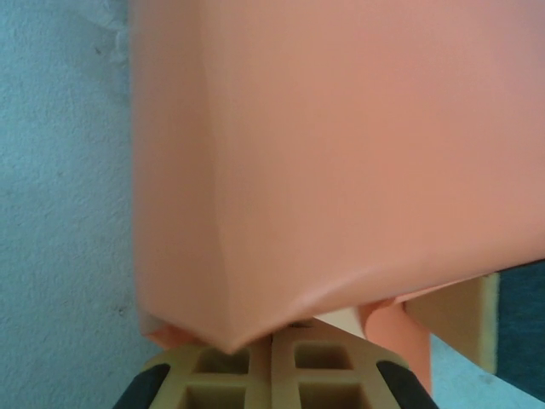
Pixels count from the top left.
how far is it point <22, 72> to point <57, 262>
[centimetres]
5.7 centimetres or so.
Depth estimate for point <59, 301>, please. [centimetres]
About 8.8 centimetres.
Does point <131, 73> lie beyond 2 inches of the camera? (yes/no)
yes
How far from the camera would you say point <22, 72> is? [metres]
It's about 0.096 metres away.
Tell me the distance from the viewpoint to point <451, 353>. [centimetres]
Looks like 15.8 centimetres.
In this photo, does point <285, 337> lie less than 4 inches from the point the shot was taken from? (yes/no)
yes
